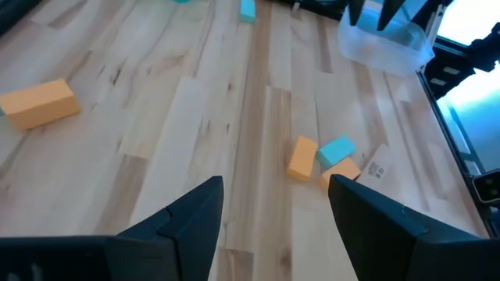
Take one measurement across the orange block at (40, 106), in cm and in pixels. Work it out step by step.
Actual size ≈ 3.9 cm
Opposite edges: (34, 87), (45, 123)
Apparent size = √((45 - 34)² + (123 - 87)²) = 38 px
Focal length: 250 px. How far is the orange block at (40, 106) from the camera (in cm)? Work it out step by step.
Depth = focal length × actual size / apparent size = 250 × 3.9 / 38 = 25.7 cm
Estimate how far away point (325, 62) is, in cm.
50.3
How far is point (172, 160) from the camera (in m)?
0.30
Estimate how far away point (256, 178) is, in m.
0.32
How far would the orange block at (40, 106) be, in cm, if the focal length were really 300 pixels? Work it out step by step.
Depth = focal length × actual size / apparent size = 300 × 3.9 / 38 = 30.8 cm
